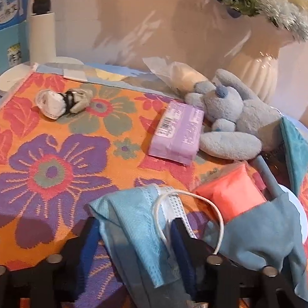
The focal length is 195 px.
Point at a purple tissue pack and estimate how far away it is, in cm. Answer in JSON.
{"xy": [176, 132], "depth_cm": 17.3}
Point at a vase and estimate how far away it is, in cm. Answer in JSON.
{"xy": [258, 63], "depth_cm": 20.7}
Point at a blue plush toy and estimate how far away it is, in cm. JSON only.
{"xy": [236, 120], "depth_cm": 19.6}
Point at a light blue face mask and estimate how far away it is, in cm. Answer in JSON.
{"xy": [135, 236], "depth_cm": 10.6}
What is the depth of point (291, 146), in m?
0.152
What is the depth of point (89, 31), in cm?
29.3
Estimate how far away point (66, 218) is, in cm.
12.7
